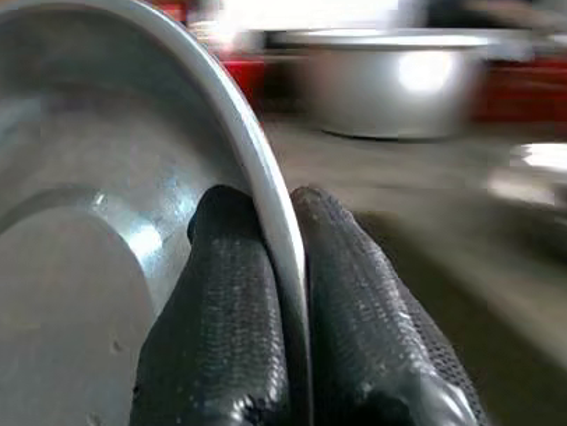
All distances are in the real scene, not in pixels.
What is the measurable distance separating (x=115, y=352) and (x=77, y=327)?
13mm

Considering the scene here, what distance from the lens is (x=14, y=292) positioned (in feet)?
0.465

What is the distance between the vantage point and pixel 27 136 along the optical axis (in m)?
0.149

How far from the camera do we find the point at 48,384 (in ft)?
0.424

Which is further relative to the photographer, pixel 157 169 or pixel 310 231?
pixel 157 169

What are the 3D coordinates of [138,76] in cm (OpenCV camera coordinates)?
(-3.3, -3.1, 12.5)

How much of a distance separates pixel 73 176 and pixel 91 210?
1.2 cm

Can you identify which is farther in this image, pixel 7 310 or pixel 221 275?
pixel 7 310

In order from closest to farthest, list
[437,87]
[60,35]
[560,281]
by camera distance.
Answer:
[60,35] < [560,281] < [437,87]

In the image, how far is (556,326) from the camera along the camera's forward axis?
0.316 metres

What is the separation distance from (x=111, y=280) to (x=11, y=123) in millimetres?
58

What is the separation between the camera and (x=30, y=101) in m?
0.146

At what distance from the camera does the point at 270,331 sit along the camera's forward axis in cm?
6.4

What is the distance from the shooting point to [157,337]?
0.063 metres

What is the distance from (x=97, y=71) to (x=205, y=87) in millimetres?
56

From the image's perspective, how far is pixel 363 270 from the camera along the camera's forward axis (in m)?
0.072

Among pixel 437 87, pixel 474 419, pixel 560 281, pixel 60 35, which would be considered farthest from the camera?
pixel 437 87

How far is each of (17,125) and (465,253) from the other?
1.042ft

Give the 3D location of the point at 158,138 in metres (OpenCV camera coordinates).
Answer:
(-0.030, -0.017, 0.131)

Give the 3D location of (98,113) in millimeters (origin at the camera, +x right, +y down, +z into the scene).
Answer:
(-47, -25, 139)

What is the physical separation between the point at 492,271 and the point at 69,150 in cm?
29.8

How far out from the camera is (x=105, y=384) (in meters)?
0.122

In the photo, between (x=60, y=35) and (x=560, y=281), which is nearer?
(x=60, y=35)
